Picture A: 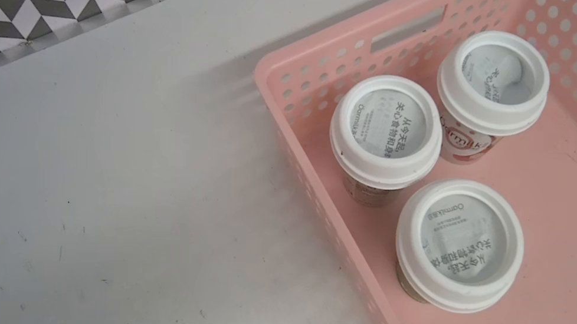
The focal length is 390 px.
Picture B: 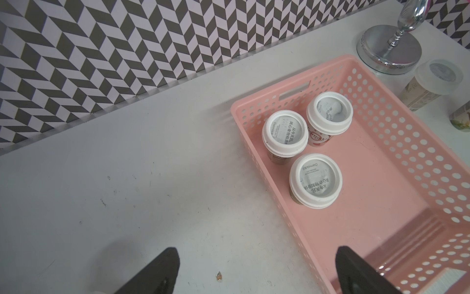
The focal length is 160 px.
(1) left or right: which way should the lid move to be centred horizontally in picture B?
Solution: Left
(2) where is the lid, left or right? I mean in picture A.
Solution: Right
